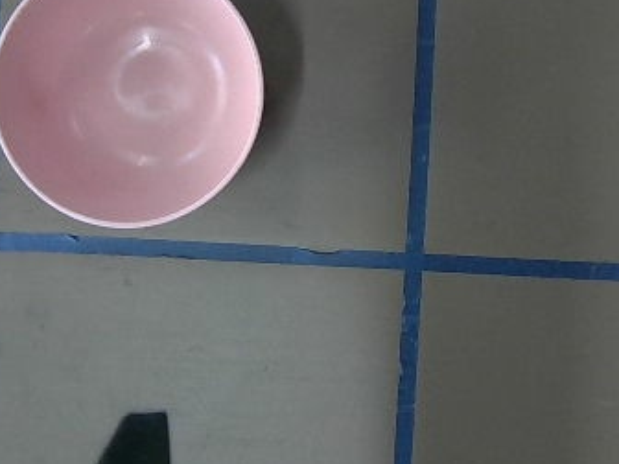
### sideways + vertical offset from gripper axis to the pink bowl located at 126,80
5.5 inches to the left; 1.9 inches up

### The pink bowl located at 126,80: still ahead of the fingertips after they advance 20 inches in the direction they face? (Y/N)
N

